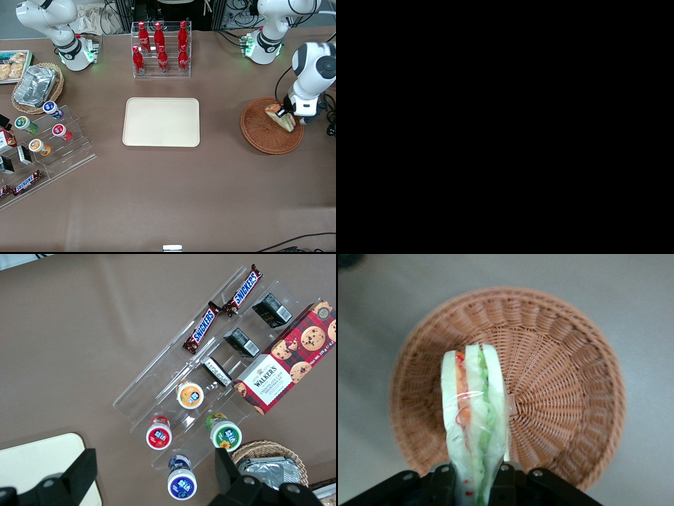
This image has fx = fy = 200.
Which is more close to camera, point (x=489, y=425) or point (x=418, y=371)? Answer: Point (x=489, y=425).
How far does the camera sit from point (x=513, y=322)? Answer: Approx. 27 centimetres.
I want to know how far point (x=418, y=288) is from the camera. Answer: Approx. 29 centimetres.
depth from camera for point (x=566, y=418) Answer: Approx. 29 centimetres.
